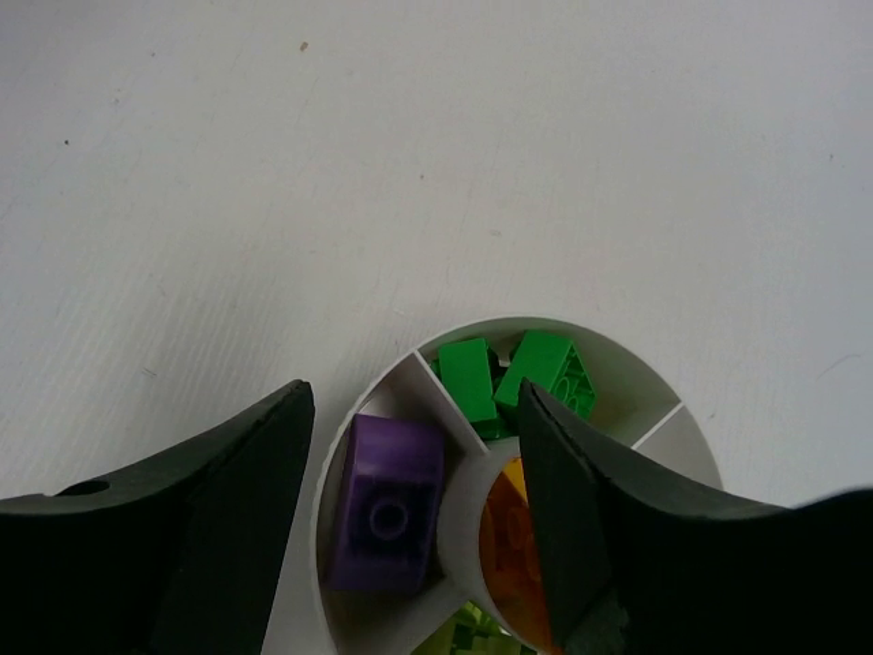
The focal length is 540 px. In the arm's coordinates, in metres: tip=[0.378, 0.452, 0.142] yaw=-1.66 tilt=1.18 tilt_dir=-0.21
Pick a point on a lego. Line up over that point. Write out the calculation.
Lego: at (392, 476)
Spot straight below the gripper: (388, 412)
Gap right in the image ≈ 0.001 m
Gap up in the image ≈ -0.021 m
Image right, in the arm's axes = (cos(yaw), sin(yaw)) = (cos(-1.66), sin(-1.66)) = (-0.089, -0.996)
Image up, in the arm's axes = (-sin(yaw), cos(yaw)) = (0.996, -0.089)
Move = gap right × image right + gap up × image up = 0.001 × (-0.089, -0.996) + (-0.021) × (0.996, -0.089) = (-0.021, 0.001) m
New position = tip + move = (0.378, 0.452) + (-0.021, 0.001) = (0.357, 0.453) m
Distance to move = √((-0.021)² + 0.001²) = 0.021 m
Lined up already (within 0.02 m)? 0.021 ≥ 0.02, so no
